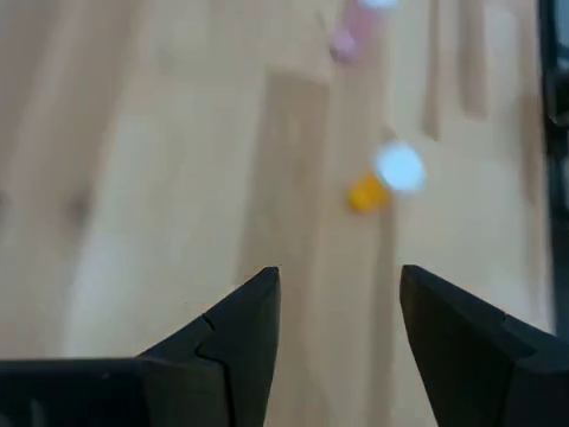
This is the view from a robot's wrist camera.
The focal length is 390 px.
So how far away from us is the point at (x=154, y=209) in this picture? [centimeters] roughly 24.0cm
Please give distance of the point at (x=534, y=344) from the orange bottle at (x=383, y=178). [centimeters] roughly 16.0cm
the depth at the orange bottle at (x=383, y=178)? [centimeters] roughly 21.4cm
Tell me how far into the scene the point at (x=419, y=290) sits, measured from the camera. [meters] roughly 0.089m
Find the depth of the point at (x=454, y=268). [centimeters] roughly 27.3cm
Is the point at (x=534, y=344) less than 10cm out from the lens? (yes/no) yes
